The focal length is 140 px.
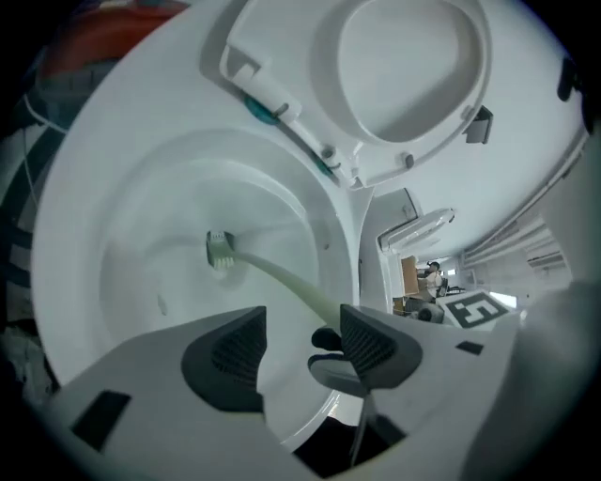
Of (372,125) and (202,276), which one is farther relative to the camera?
(202,276)

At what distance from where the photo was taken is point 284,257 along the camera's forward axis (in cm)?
30.2

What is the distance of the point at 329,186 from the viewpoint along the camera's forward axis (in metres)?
0.253

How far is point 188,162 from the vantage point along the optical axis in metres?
0.121

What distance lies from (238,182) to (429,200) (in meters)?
1.392

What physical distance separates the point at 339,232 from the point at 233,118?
0.244 metres

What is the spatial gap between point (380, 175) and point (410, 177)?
2.441ft

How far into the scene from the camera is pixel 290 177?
22.6cm

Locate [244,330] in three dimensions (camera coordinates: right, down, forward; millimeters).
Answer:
(-31, 49, 64)

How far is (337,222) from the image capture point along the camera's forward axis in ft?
0.878

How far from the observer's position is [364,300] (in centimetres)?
63.9

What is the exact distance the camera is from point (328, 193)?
0.812 ft

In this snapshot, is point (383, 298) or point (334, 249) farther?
point (383, 298)

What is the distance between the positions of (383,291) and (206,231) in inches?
28.09

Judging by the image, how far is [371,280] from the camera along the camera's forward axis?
62.7 centimetres

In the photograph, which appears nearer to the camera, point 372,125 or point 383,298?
point 372,125

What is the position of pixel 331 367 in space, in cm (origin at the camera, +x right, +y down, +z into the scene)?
(2.2, 10.1, 8.7)
